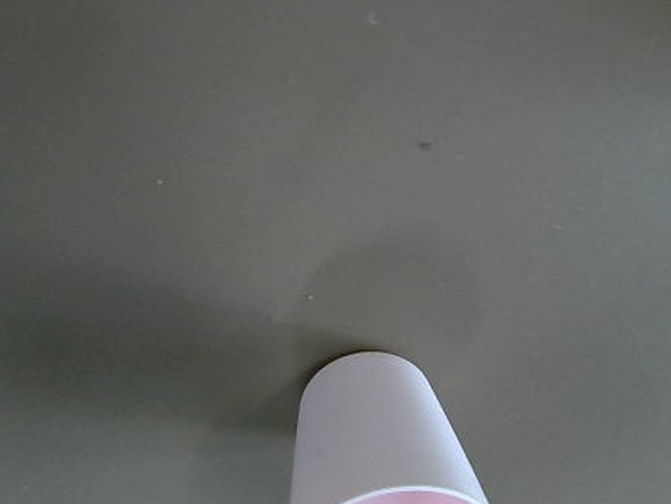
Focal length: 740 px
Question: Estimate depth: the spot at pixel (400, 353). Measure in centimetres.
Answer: 31.0 centimetres

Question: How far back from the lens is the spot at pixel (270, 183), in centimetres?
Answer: 26.0 centimetres

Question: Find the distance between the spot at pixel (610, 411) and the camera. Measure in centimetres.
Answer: 34.2 centimetres

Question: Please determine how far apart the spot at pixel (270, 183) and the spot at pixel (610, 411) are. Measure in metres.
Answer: 0.198 metres

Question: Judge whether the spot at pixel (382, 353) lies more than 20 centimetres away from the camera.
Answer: yes

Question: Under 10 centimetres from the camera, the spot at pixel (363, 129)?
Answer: no

